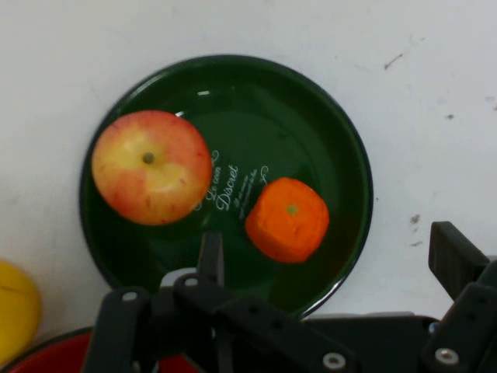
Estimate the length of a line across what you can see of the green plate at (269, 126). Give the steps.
Actual size: about 21.5 cm
Edges: (86, 156), (371, 201)
Apparent size = sqrt((371 - 86)^2 + (201 - 156)^2) = 289 px
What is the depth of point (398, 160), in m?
0.402
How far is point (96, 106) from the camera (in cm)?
40.2
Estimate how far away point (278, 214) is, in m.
0.329
